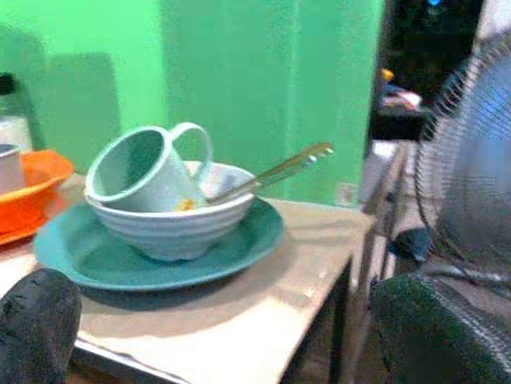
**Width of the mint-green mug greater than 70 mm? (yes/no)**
Yes.

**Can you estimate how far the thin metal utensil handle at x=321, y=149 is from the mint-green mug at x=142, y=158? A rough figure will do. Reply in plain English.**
Roughly 153 mm.

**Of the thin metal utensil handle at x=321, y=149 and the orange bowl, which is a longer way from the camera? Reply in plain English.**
That's the orange bowl.

